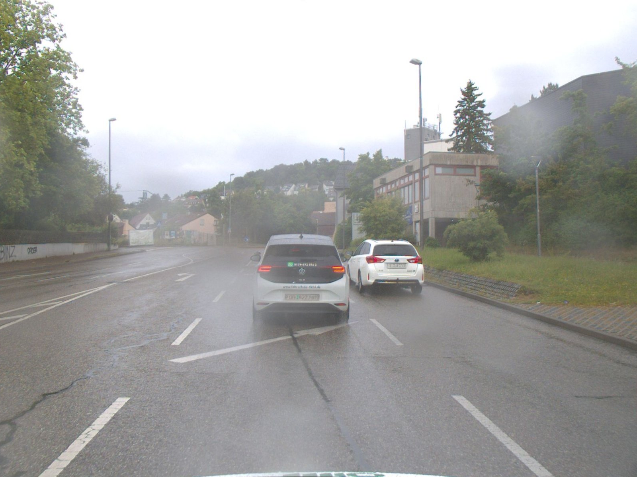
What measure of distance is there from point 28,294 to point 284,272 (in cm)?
922

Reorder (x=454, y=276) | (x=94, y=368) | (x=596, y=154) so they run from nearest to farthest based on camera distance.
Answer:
(x=94, y=368), (x=454, y=276), (x=596, y=154)

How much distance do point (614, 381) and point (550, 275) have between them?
981 centimetres

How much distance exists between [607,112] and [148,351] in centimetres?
3189

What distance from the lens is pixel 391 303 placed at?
16.8 m

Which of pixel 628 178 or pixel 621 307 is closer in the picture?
pixel 621 307

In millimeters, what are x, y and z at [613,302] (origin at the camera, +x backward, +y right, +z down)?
(-14310, 6478, 1334)

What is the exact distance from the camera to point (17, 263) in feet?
107

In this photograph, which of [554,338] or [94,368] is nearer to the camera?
[94,368]

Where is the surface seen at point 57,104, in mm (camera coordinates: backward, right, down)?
(-38891, -16016, -7820)

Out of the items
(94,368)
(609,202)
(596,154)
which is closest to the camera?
(94,368)

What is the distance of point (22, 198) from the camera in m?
31.7

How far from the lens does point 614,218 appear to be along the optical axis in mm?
29896

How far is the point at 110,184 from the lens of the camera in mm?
53149

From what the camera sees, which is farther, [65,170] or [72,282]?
[65,170]

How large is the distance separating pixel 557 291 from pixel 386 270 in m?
4.18

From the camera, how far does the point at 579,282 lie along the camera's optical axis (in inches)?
621

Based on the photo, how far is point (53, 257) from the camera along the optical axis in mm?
39332

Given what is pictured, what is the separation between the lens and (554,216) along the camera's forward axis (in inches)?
1303

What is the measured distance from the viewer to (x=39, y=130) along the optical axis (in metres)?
32.7

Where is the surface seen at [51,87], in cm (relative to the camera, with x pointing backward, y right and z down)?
(-3631, -1524, -823)

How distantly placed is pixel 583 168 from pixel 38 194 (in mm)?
28277

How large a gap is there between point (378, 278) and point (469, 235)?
7229 millimetres
